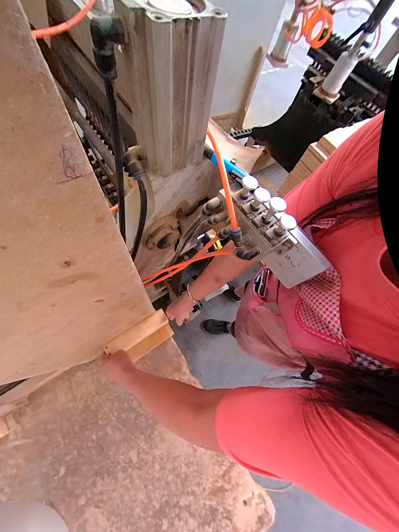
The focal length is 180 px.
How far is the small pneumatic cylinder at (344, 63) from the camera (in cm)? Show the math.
Edge pixels: (368, 34), (321, 99)
Physical size: about 31.0 cm
Size in pixels = sqrt((368 - 321)^2 + (99 - 34)^2) = 80 px
Depth = focal length * physical size / size in pixels = 180 * 31.0 / 80 = 69.8 cm
